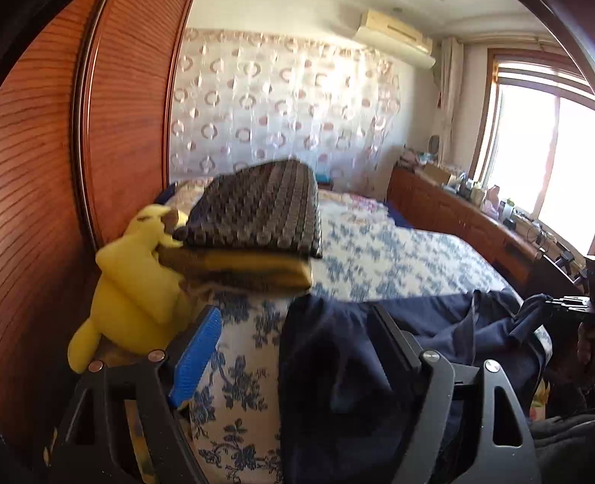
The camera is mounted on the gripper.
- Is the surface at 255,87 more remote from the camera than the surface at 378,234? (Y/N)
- Y
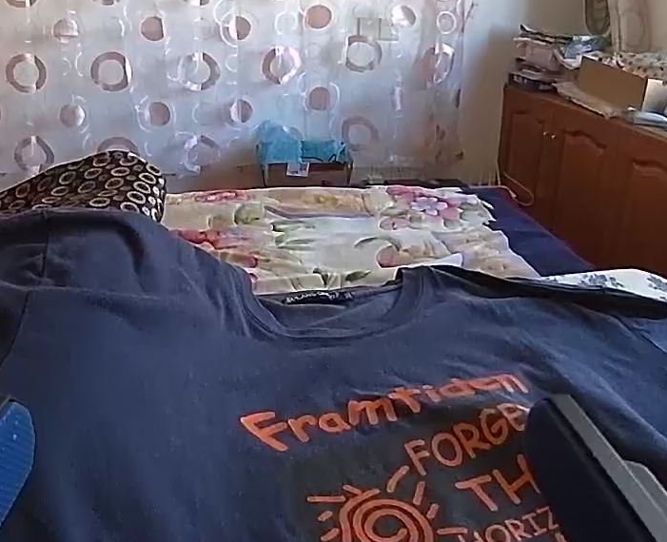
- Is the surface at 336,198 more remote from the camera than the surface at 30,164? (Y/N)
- N
